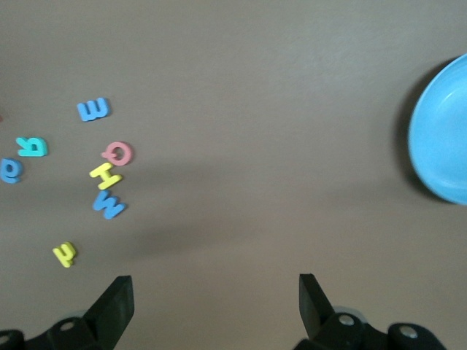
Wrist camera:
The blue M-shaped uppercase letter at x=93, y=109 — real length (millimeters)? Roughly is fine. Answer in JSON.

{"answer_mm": 40}

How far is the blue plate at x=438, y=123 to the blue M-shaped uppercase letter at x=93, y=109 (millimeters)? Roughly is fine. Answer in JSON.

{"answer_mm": 449}

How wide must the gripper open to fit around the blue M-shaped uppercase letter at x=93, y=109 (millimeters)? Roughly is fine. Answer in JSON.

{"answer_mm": 23}

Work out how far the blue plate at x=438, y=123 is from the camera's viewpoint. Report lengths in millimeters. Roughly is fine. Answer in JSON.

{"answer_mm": 362}

